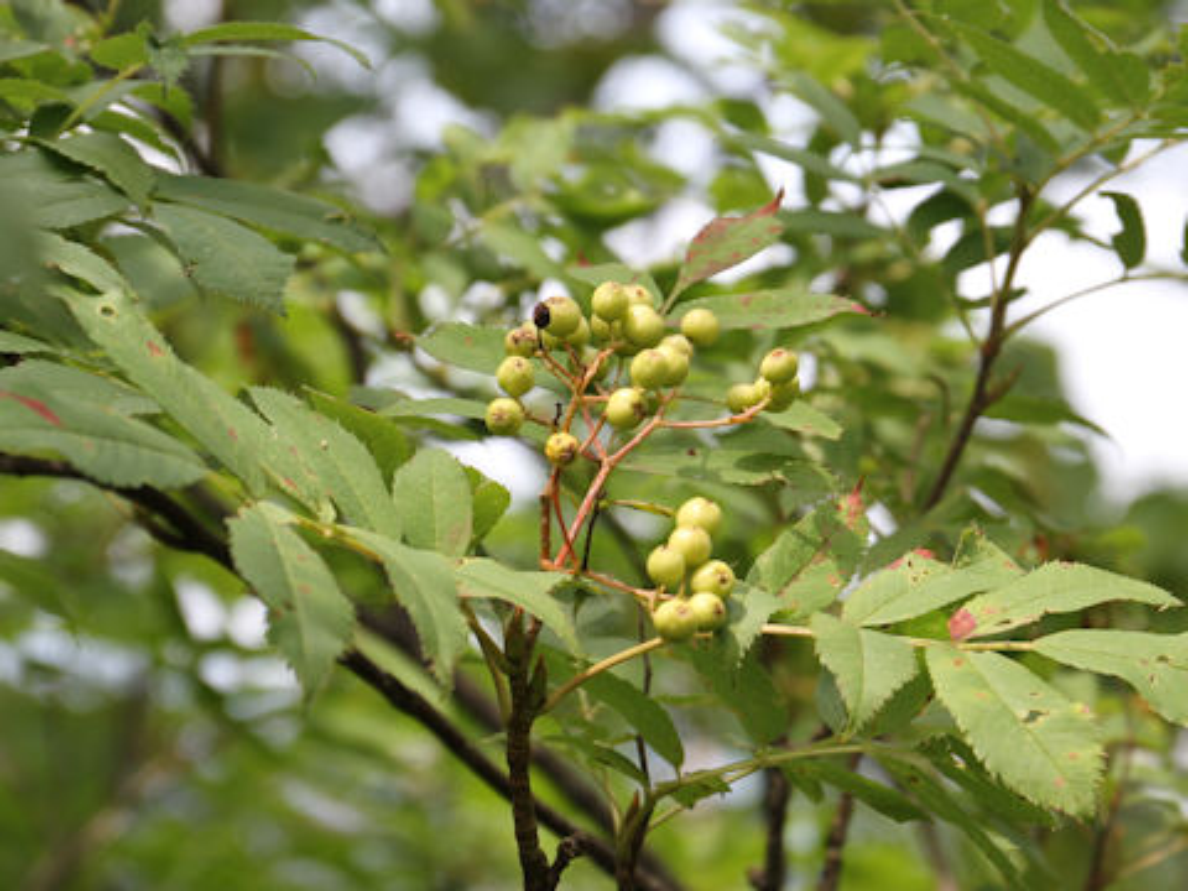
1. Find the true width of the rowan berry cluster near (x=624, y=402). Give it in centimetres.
6.0 cm.
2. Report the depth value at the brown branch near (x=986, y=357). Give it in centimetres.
58.0 cm.
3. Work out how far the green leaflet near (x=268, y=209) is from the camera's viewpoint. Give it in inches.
20.0 in.
